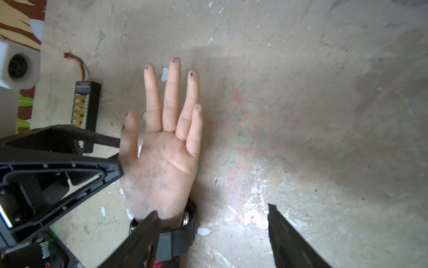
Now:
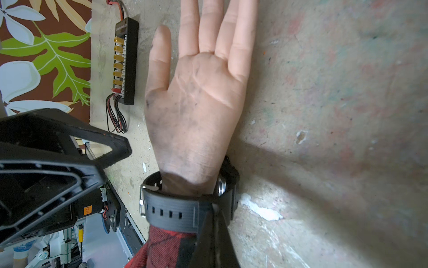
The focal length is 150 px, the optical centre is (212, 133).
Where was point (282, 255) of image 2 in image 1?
[213, 257]
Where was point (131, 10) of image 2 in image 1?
[93, 72]
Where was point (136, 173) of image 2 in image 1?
[93, 218]
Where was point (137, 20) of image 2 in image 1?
[99, 82]
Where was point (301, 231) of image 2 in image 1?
[220, 238]
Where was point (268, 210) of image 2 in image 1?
[203, 229]
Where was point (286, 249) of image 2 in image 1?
[214, 252]
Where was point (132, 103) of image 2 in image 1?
[91, 151]
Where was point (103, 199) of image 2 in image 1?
[45, 256]
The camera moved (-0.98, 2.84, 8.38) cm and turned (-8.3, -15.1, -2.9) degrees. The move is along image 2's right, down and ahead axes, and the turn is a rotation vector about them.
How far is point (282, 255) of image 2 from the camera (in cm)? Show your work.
Same point in image 1: (213, 257)
Lens distortion: small, but non-square pixels can throw off triangulation
Depth ≈ 11.9 cm
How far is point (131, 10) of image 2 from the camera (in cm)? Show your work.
Same point in image 1: (93, 72)
Lens distortion: small, but non-square pixels can throw off triangulation
Depth ≈ 28.7 cm
